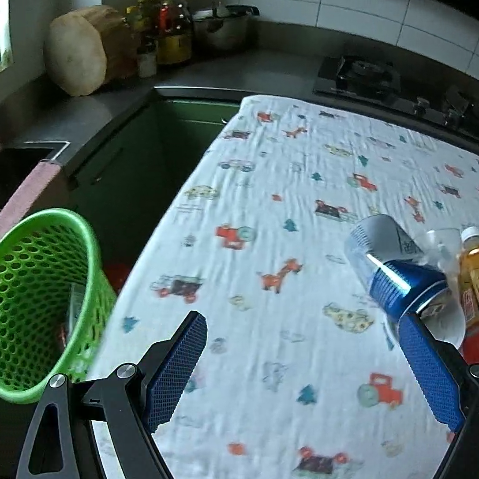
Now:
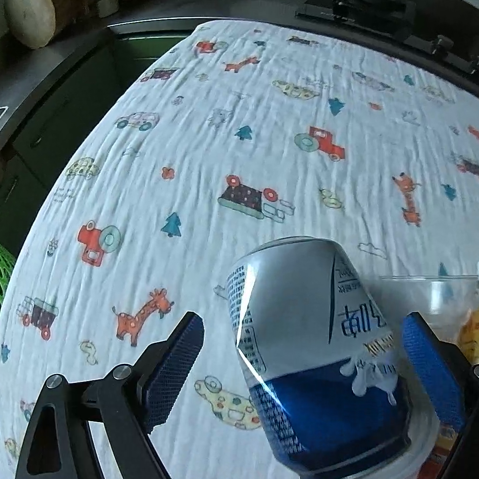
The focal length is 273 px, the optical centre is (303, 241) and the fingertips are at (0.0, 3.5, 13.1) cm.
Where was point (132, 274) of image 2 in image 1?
[270, 252]
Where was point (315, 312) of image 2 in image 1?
[394, 242]
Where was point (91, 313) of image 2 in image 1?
[239, 278]
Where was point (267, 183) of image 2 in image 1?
[339, 204]
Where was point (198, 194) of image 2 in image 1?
[301, 209]
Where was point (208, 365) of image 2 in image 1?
[330, 297]
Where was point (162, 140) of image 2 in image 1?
[264, 178]
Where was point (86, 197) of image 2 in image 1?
[214, 210]
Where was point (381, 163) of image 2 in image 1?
[397, 192]
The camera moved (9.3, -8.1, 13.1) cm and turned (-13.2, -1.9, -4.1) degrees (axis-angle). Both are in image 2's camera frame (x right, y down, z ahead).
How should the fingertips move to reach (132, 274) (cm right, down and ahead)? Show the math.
Same point in image 1: (270, 252)
Lens distortion: too large to triangulate
Depth ≈ 16.0 cm
Right of the camera ≈ -11.7 cm
Down from the camera ≈ 2.3 cm
From the fingertips = (right, down, depth) - fingertips = (-11.7, 2.3, 16.0) - (0.0, 3.5, 13.1) = (-11.7, -1.2, 2.9) cm
Would the fingertips close on that exact spot? no
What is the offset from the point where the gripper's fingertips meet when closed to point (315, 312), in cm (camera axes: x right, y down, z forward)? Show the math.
Same point in image 1: (394, 242)
Lens distortion: small
Without the rotation = (394, 242) rotated by (13.2, 1.9, 4.1) degrees = (408, 185)
Disparity in y = 185 - 312 = -127 px
Pixels from centre = 185 - 241 = -56 px
Depth = (focal length * move down - pixels from centre * move ahead) / disparity = (273 * (-8.1) - (-56) * 13.1) / (-127) = (-2211.3 - (-733.6)) / (-127) = -1477.7 / (-127) = 11.6 cm
Right of the camera = (x - centre x) * depth / focal length = (315 - 303) * 11.6 / 273 = 0.5 cm
Down from the camera = (y - centre y) * depth / focal length = (312 - 241) * 11.6 / 273 = 3.0 cm
From the fingertips = (right, down, depth) - fingertips = (0.5, 3.0, 11.6) - (0.0, 3.5, 13.1) = (0.5, -0.5, -1.5) cm
Would the fingertips close on that exact spot? yes
